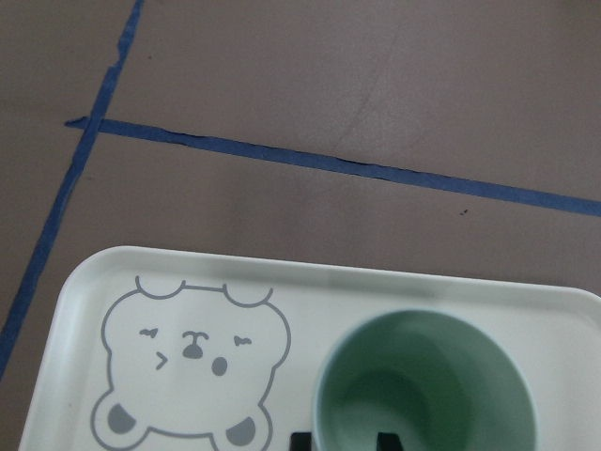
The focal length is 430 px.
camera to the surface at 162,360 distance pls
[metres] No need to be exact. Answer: 0.23 metres
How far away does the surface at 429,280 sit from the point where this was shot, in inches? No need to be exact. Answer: 10 inches
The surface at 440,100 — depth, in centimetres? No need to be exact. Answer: 29 centimetres
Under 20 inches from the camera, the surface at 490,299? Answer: yes
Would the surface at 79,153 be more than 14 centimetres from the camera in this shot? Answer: yes
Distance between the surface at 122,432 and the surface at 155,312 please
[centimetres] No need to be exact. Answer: 6 centimetres
